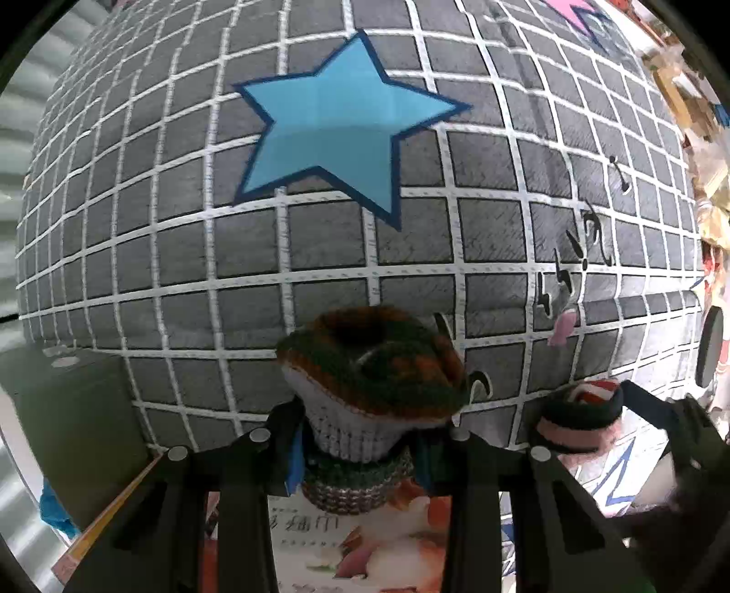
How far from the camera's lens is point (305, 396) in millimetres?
79

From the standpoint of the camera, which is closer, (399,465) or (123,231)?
(399,465)

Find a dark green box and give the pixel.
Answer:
[68, 433]

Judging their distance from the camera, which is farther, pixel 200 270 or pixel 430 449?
pixel 200 270

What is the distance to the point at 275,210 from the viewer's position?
0.131m

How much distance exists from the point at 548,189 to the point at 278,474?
183 mm

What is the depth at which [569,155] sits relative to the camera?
0.387ft

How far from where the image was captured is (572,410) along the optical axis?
10.9 cm

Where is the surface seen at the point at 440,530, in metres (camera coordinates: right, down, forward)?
(0.041, 0.108, 0.103)

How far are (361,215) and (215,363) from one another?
0.113 m

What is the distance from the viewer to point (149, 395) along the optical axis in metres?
0.149

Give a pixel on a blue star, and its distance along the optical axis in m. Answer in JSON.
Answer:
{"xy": [337, 132], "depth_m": 0.124}

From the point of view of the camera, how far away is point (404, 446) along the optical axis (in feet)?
0.274

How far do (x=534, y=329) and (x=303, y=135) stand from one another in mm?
164

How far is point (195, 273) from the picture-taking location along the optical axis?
136 millimetres

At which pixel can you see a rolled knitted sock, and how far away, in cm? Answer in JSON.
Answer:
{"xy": [374, 378], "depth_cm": 7.6}

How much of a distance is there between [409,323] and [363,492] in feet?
0.198

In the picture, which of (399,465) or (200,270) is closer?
(399,465)

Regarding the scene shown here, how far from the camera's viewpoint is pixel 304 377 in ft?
0.251

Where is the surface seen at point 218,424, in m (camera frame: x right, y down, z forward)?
(-0.088, 0.072, 0.150)
